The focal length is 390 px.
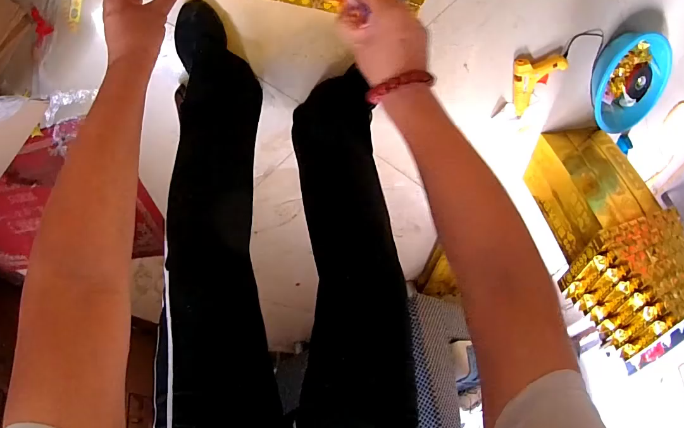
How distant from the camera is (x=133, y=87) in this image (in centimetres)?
29.3

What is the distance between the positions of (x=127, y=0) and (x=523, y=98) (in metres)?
0.955

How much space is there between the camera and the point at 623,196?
2.967 ft

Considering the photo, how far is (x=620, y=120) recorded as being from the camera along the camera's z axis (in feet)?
3.235

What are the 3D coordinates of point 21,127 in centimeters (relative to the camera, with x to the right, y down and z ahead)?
(-58.6, -14.5, 52.3)

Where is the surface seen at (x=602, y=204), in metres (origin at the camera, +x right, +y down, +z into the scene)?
(0.735, -0.003, 0.908)

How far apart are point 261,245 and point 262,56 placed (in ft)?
2.175

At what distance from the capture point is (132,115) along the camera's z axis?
11.53 inches

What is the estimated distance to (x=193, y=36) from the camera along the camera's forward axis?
60.9 cm

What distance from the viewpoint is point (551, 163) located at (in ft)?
3.455

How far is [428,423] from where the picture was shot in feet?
1.768

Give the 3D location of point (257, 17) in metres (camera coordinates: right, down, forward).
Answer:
(-0.160, -0.385, 0.683)

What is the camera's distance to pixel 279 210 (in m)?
1.098

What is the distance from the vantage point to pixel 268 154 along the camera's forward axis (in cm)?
95.7
